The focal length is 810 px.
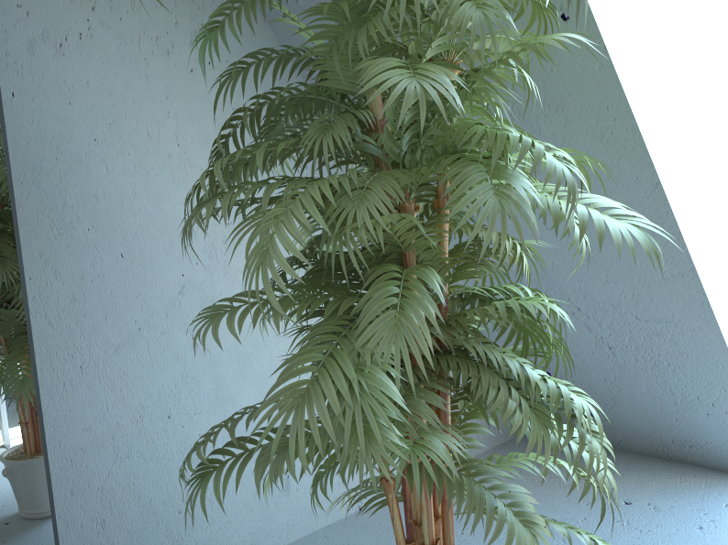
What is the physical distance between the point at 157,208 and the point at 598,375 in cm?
180

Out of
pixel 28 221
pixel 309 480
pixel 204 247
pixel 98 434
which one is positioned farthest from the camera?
pixel 309 480

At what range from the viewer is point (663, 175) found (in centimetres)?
231

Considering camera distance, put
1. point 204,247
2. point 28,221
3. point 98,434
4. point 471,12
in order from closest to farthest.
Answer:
point 471,12 → point 28,221 → point 98,434 → point 204,247

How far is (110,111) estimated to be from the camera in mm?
2332

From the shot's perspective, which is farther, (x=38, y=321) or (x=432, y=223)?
(x=38, y=321)

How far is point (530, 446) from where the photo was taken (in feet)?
4.92

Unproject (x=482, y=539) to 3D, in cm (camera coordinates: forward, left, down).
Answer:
(276, -40, 90)

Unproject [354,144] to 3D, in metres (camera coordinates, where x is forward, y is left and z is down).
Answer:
(1.58, 0.02, -0.25)

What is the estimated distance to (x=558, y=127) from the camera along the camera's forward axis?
2.36 metres

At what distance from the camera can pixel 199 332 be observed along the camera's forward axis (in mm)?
1443

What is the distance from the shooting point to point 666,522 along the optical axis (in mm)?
2777

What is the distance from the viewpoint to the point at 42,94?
2192 millimetres

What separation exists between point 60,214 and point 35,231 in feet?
0.28

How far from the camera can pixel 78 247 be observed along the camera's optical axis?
2275mm

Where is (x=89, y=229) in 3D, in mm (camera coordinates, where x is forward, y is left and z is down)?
(2296, 780, -122)

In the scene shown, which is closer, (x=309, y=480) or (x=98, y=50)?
(x=98, y=50)

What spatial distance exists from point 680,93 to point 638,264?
54 cm

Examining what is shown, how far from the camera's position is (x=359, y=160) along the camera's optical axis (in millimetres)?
1560

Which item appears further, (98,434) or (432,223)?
(98,434)

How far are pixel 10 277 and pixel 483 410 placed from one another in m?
1.32

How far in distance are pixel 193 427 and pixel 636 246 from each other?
150 centimetres

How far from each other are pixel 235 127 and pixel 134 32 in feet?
3.03
